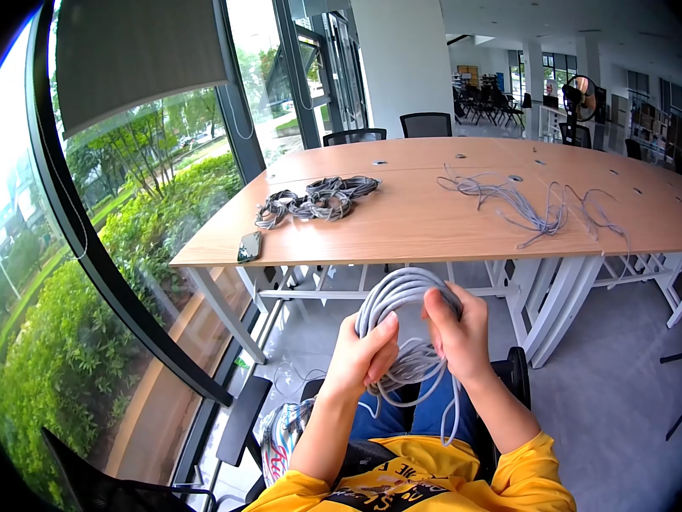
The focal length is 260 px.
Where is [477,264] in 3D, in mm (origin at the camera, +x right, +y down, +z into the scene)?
(1068, 67, 1859)

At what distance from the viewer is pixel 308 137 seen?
2469 millimetres

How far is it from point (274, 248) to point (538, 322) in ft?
3.347

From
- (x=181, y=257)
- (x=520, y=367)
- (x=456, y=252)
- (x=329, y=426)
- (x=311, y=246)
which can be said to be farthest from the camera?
(x=181, y=257)

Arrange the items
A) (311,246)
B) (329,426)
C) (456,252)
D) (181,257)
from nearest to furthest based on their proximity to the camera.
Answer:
(329,426) < (456,252) < (311,246) < (181,257)

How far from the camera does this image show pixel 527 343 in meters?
0.861

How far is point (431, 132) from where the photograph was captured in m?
2.105

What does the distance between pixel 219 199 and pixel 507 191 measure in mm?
1861

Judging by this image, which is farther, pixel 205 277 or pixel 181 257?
pixel 205 277

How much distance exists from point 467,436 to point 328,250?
558 millimetres

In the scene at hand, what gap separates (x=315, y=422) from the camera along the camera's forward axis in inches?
10.36

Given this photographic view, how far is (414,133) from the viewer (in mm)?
2119

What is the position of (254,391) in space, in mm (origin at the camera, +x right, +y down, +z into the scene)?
(-193, 296, 503)

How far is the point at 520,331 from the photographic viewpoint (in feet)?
3.122

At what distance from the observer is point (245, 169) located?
1.506 meters

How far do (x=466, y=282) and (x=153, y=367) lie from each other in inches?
87.20

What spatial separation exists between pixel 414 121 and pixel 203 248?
6.827 feet

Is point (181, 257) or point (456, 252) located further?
point (181, 257)

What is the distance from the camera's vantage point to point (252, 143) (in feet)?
4.630

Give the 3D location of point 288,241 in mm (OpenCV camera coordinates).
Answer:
(-152, -41, 758)

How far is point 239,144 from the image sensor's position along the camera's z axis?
1.415m

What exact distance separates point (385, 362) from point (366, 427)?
0.375m
